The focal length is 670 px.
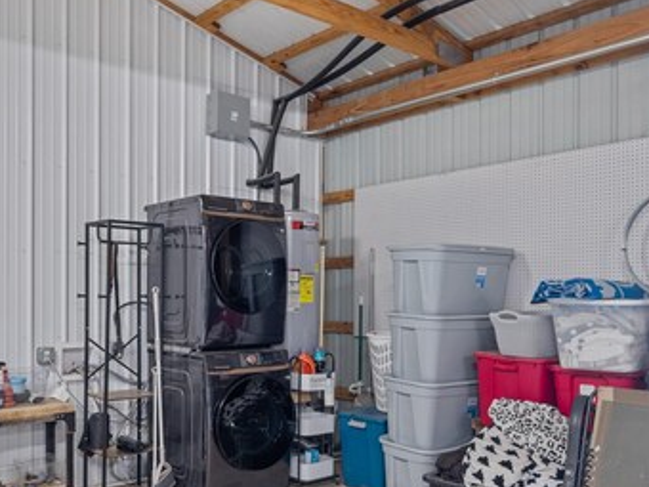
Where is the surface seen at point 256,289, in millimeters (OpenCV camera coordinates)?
(-432, 291, 4171)

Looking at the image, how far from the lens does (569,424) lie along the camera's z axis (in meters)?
3.16

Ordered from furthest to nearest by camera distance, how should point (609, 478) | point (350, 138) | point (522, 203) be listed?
point (350, 138), point (522, 203), point (609, 478)

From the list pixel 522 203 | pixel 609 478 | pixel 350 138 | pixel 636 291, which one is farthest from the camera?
pixel 350 138

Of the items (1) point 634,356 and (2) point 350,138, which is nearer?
(1) point 634,356

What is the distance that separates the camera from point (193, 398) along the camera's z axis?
3856mm

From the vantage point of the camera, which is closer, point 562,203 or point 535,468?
point 535,468

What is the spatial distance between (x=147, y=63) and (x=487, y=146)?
7.86ft

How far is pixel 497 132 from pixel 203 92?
6.88 feet

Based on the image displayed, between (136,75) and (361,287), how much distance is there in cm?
234

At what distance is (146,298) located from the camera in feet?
14.1

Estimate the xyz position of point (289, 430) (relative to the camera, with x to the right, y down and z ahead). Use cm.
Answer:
(-23, 120, 420)

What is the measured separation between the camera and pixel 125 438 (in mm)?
4018

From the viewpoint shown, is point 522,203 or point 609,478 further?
point 522,203

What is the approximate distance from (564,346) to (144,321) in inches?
101

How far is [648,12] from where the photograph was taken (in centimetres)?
378

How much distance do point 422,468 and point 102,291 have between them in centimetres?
230

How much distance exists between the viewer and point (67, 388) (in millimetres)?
3997

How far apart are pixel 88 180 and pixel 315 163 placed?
2.11 metres

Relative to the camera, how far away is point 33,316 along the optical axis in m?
3.95

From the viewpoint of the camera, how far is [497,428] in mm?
3556

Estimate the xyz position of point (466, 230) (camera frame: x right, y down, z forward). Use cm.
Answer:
(96, -8, 473)

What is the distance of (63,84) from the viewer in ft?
13.8
